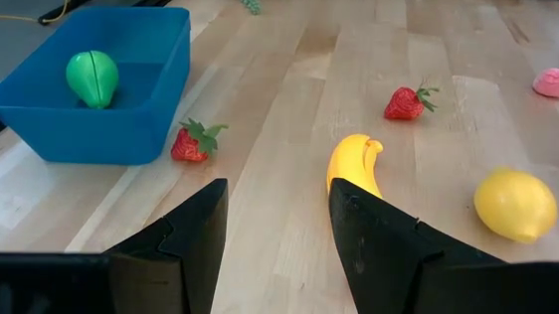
Prompt: A bar sliding in from the left side of the image would reach which one last, the tupperware near <117, 115> or the banana near <353, 160>?
Response: the banana

Prompt: Were the pepper near <93, 77> exchanged with an item placed at the very middle of the picture, in which direction, left or right, would the pepper near <93, 77> be carried?
Response: right

Prompt: To grab the pepper near <93, 77>, should the gripper move toward the left or right side of the image?
Response: left

Prompt: If the tupperware near <117, 115> and the banana near <353, 160> swapped places, would the tupperware near <117, 115> end up farther right in the picture?
Response: yes

